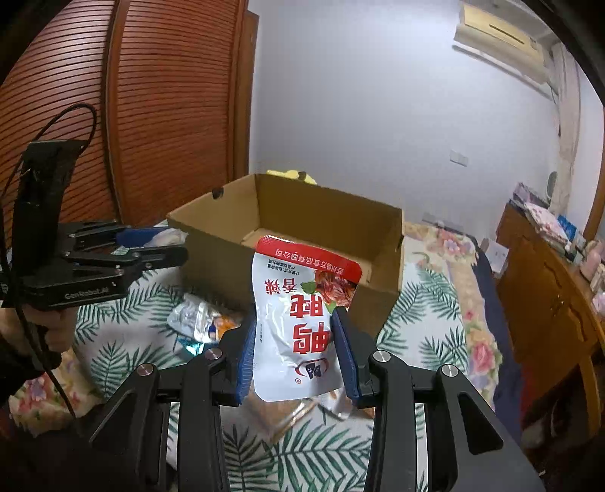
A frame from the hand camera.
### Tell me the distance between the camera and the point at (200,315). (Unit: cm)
28.0 cm.

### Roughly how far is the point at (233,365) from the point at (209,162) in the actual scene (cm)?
120.7 cm.

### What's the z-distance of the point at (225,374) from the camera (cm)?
6.9 cm.

